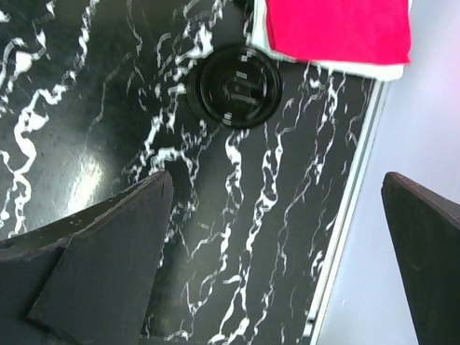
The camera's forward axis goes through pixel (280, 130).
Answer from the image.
**Question:** so where's the black lid relative to the camera? x, y, z please, in mm, axes x right, y up, z forward.
**Answer:** (-49, 46, 385)

